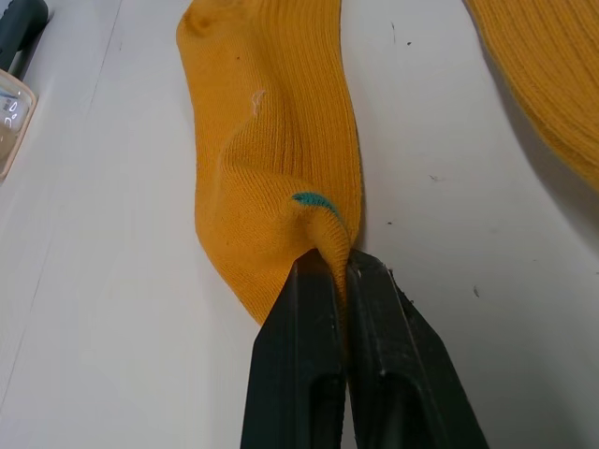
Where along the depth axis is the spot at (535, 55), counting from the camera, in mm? 96
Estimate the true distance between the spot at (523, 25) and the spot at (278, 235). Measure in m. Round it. 0.09
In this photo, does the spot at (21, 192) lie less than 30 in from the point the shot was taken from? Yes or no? yes
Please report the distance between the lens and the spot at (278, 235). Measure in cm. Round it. 9
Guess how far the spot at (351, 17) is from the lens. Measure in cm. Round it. 15
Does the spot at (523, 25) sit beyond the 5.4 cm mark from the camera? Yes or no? yes
